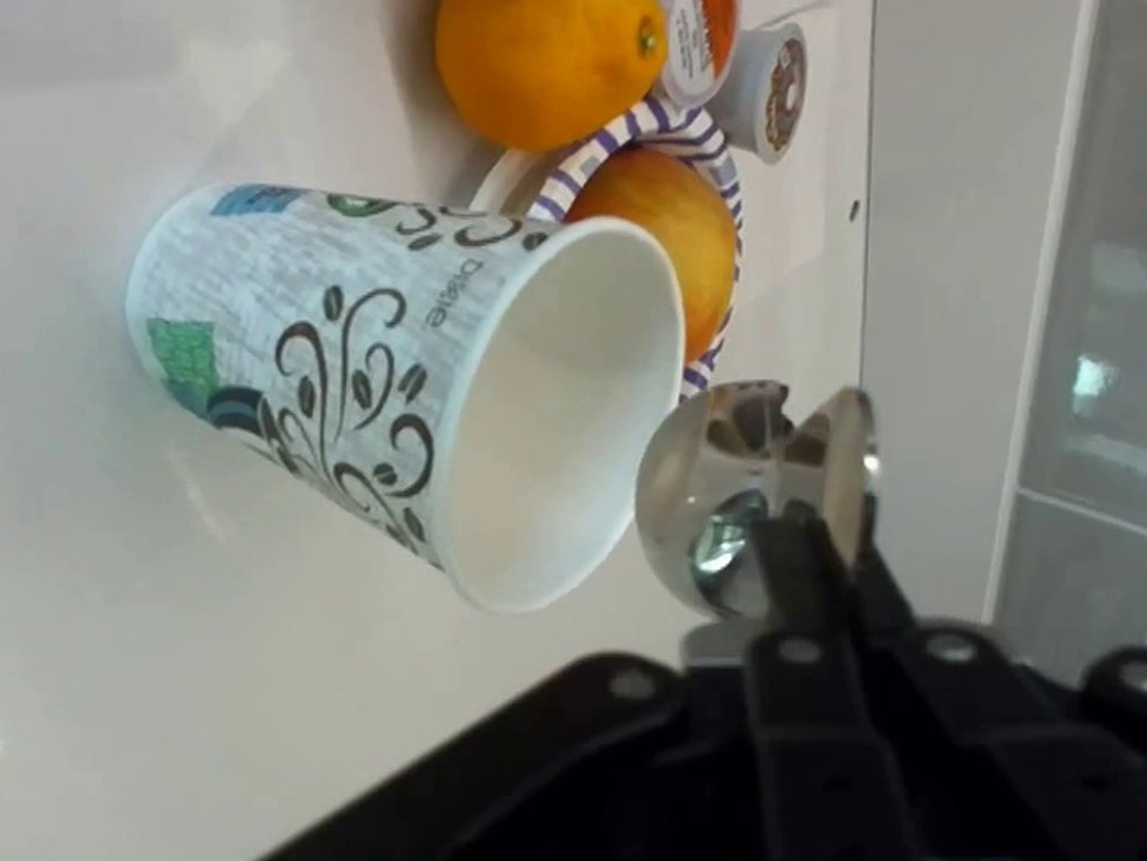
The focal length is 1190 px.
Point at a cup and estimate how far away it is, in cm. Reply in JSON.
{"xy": [428, 349], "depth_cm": 22.3}
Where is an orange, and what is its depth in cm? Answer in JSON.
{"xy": [550, 51], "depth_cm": 31.5}
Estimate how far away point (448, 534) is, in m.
0.227
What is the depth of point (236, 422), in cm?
26.8
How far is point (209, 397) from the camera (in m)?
0.271
